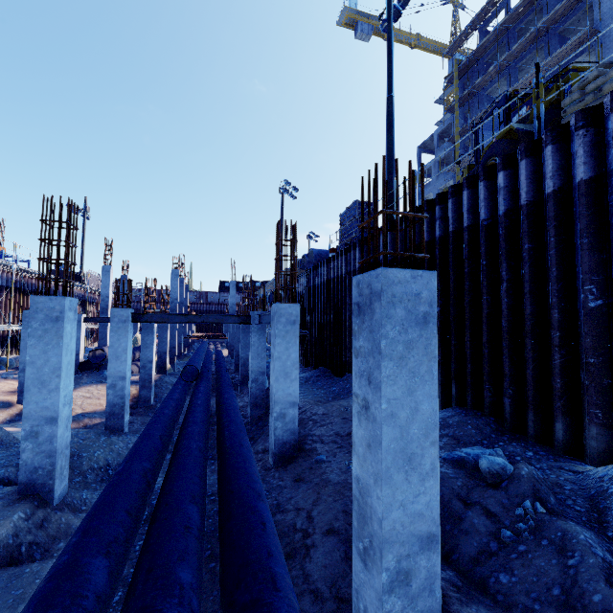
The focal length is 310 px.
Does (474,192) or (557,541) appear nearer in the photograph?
(557,541)

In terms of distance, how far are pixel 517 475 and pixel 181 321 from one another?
11000mm

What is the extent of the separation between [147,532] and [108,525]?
0.43 metres

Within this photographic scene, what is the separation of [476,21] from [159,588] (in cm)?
5387

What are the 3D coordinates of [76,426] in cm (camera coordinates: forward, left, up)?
(1292, 971, -507)

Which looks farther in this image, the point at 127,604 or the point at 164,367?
the point at 164,367

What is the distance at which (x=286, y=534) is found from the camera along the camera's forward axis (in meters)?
4.97

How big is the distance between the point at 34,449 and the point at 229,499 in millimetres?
4731

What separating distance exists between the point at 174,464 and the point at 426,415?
4.30 meters

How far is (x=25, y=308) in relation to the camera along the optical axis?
23.6m

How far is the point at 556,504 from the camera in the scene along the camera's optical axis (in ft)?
13.1

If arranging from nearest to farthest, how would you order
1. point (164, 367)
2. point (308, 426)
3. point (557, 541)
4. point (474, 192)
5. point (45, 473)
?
point (557, 541)
point (45, 473)
point (474, 192)
point (308, 426)
point (164, 367)

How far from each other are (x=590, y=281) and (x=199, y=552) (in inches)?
268

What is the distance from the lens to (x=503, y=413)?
21.7ft

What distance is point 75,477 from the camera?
26.0 feet

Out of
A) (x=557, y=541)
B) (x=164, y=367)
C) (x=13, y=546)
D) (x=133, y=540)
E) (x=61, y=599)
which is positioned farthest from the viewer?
(x=164, y=367)

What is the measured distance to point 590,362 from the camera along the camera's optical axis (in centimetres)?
500

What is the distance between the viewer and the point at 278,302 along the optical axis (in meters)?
7.66

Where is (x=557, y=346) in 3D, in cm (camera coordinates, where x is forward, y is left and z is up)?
(548, -449, -71)

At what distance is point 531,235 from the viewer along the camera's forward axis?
604cm

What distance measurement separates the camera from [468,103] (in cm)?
3609

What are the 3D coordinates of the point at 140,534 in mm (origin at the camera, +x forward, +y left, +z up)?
(6137, 3327, -4574)
